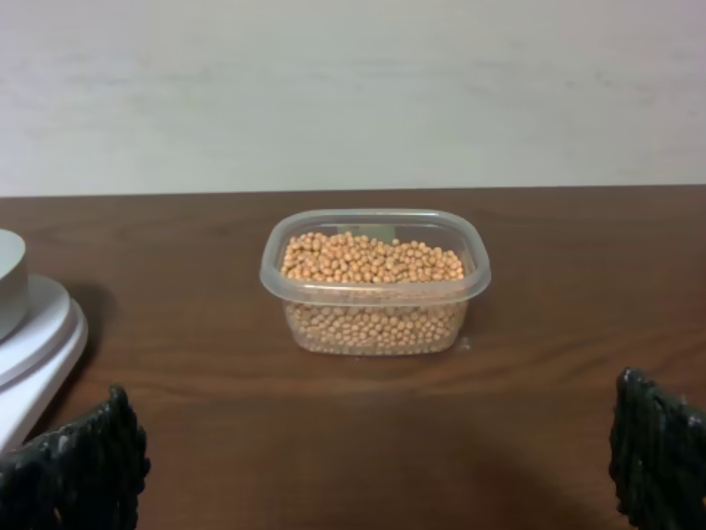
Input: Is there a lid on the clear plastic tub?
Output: No, it's open.
Input: How much is the distance from the surface at <266, 44> to the surface at <389, 87>? Answer in a sentence.
Output: That's roughly 14.7 centimetres.
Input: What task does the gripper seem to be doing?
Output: It seems to be approaching a plastic tub of small round beans or pellets, perhaps to pick it up or take some out.
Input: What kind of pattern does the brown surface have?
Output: It has a streaky wood grain pattern.
Input: Tell me the distance between the surface at <40, 170> and the surface at <439, 206>. Tell me briefly.
Output: About 49.6 centimetres, straight-line.
